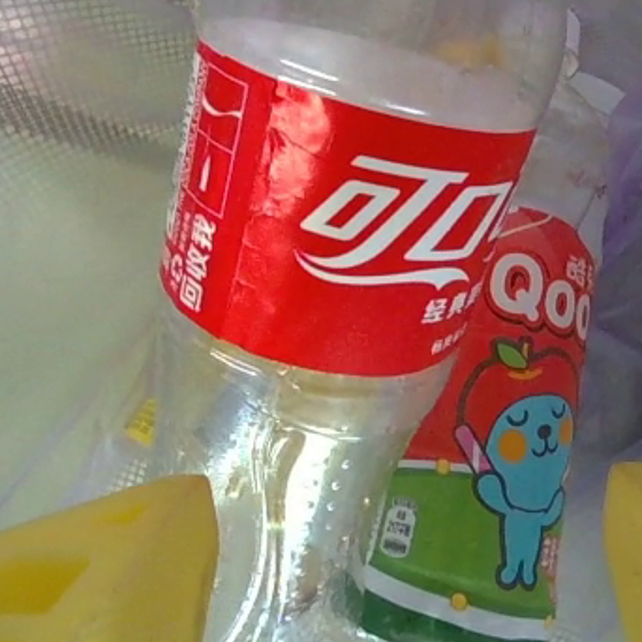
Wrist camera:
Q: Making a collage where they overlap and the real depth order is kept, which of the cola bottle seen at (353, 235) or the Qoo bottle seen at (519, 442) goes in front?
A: the cola bottle
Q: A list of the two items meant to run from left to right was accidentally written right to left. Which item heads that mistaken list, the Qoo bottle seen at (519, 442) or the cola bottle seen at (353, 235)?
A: the Qoo bottle
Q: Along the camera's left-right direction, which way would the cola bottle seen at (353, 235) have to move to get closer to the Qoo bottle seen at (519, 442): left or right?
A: right
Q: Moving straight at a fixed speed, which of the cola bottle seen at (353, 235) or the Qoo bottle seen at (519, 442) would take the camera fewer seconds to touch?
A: the cola bottle
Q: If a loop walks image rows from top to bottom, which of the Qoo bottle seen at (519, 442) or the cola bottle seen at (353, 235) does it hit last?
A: the Qoo bottle
